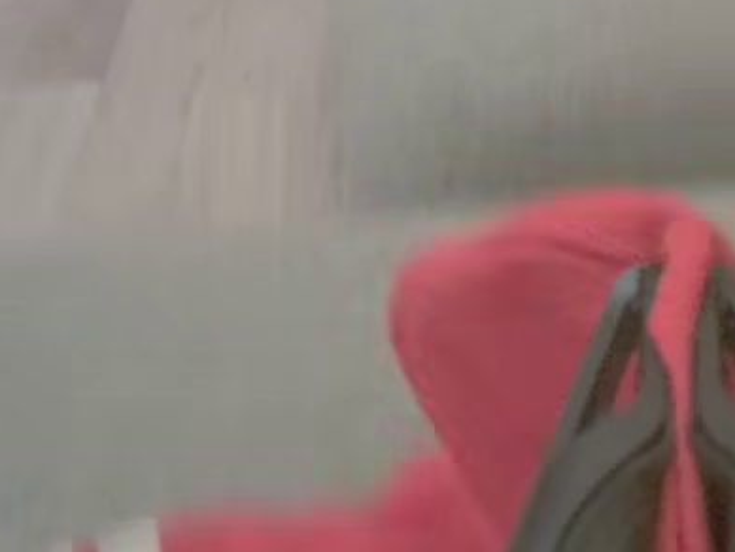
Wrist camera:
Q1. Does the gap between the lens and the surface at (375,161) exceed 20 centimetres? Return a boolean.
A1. True

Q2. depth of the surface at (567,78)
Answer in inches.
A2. Approx. 17 inches

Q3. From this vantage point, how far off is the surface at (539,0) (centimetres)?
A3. Approx. 45 centimetres

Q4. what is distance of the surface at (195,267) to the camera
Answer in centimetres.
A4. Approx. 28 centimetres

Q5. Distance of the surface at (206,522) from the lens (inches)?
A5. Approx. 7 inches

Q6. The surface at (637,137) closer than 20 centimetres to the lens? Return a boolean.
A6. False

